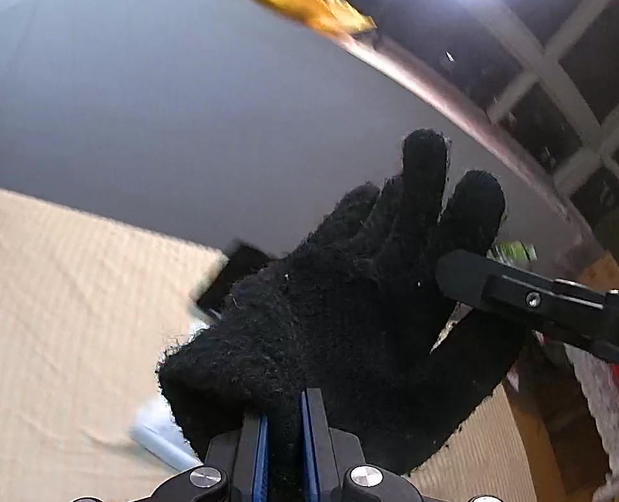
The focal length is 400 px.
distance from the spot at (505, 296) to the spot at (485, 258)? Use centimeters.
About 2 cm

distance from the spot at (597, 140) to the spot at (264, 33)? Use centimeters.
About 206 cm

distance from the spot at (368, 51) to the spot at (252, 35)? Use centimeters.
About 23 cm

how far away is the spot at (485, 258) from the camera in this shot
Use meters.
About 0.14 m

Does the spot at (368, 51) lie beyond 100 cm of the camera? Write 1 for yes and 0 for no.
0

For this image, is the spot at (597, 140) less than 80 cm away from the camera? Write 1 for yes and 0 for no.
0

